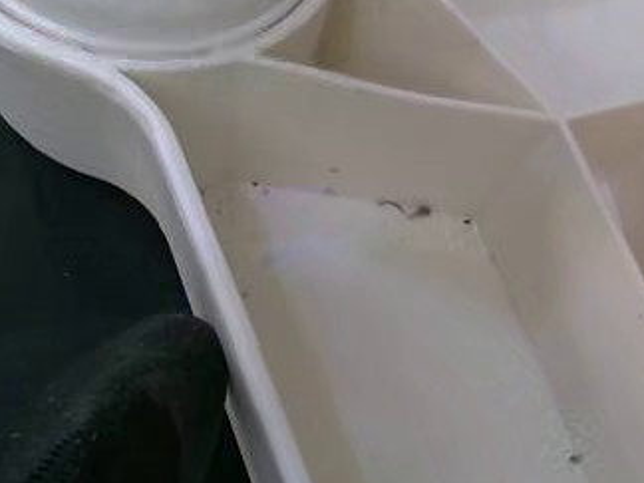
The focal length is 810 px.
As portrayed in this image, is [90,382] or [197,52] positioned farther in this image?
[197,52]

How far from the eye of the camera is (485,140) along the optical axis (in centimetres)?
13.1

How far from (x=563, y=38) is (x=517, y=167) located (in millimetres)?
55

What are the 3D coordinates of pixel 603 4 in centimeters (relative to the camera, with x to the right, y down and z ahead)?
(6.7, -5.7, 18.6)

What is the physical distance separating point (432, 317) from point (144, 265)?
0.163 ft

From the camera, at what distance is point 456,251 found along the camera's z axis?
0.147m

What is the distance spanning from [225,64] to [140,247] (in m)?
0.033

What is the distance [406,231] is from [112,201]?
5.1cm

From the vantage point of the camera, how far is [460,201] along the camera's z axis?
146 mm

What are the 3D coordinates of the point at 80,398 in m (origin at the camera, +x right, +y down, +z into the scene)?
(-0.023, 0.015, 0.081)

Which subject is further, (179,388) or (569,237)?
(569,237)

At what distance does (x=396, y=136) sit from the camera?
13.1 cm

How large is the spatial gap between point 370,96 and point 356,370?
4.6 cm

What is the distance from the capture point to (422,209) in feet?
0.485

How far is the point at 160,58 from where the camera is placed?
0.110m

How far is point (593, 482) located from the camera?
0.132 metres

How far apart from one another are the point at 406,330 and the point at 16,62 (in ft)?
0.241

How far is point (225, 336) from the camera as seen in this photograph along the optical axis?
11.1 cm

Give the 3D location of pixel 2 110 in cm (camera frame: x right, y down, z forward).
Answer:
(-4.9, -2.0, 13.0)

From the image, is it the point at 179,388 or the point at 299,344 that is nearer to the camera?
the point at 179,388

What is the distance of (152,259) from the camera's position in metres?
0.135
